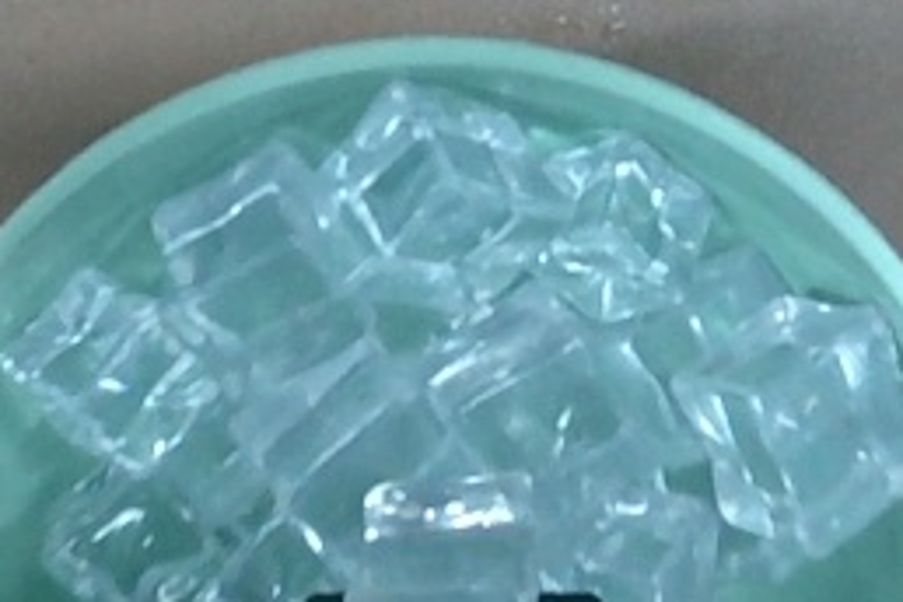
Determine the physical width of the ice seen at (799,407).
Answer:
1in
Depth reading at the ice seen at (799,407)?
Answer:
6in
